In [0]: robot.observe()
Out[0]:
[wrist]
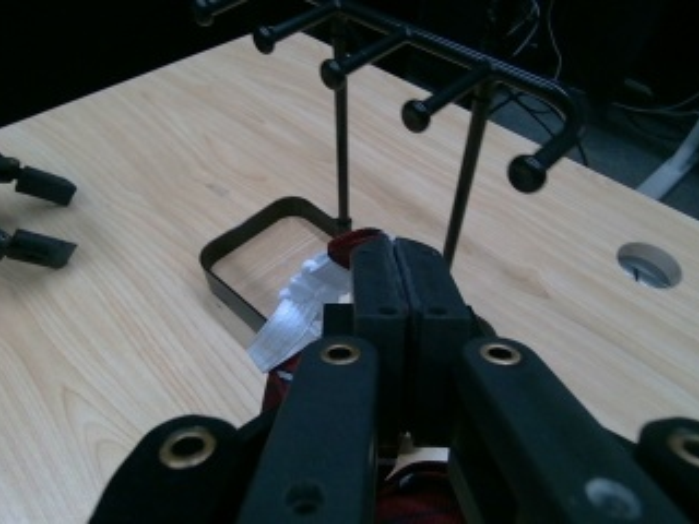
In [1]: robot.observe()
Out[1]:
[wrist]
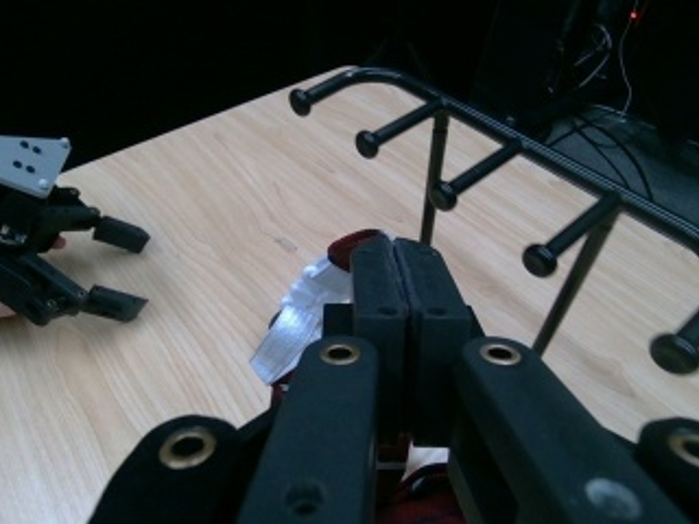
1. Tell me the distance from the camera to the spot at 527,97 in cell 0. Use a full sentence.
The camera is 1.77 m from the spot at 527,97 in cell 0.
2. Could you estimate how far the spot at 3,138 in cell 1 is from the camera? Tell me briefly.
Around 0.29 m.
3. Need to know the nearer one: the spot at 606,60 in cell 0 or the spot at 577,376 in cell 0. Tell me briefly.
the spot at 577,376 in cell 0
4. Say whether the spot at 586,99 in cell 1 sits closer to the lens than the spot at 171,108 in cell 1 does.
no
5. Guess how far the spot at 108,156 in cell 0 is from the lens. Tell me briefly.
Somewhere near 0.46 m.
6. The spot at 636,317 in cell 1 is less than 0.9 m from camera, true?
yes
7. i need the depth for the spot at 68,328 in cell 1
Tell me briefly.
Somewhere near 0.36 m.
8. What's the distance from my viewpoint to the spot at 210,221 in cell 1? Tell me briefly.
It's 0.44 m away.
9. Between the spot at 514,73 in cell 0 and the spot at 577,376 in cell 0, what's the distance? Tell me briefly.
It's about 0.21 m.
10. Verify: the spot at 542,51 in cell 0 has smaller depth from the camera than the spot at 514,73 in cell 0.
no
